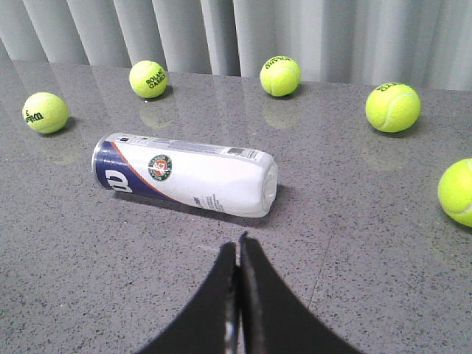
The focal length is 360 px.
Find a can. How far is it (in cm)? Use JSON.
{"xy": [228, 180], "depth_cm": 36.0}
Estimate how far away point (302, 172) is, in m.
0.458
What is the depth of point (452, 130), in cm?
49.6
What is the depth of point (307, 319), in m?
0.071
